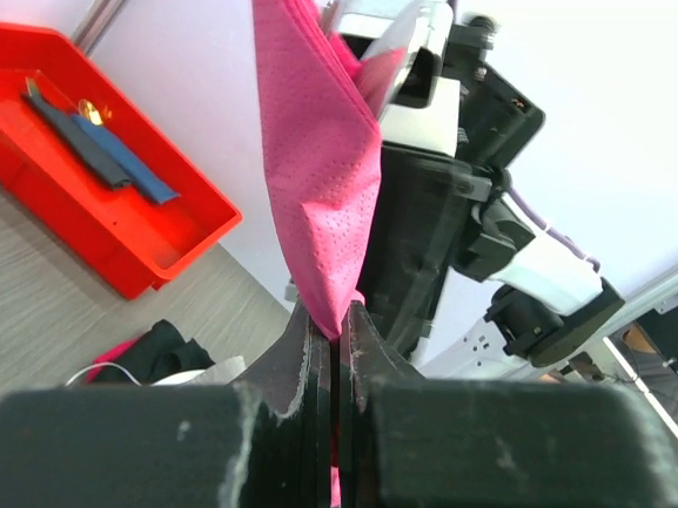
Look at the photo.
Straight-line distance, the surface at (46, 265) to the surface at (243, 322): 31.0 centimetres.
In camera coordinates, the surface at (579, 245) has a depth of 82.0 centimetres.
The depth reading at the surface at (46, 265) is 54.9 centimetres.
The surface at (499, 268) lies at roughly 33.4 centimetres from the camera.
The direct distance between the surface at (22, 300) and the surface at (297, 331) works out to 51.3 centimetres.
